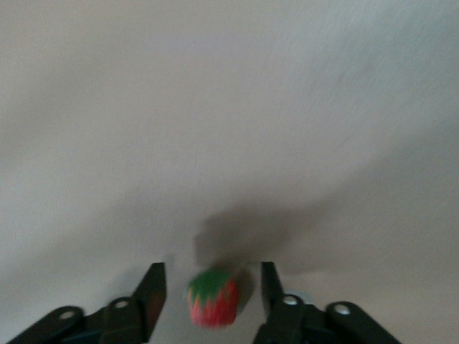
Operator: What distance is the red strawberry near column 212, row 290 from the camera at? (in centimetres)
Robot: Somewhere near 15.2 centimetres.
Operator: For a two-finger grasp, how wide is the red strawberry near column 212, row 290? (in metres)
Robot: It's about 0.028 metres across.
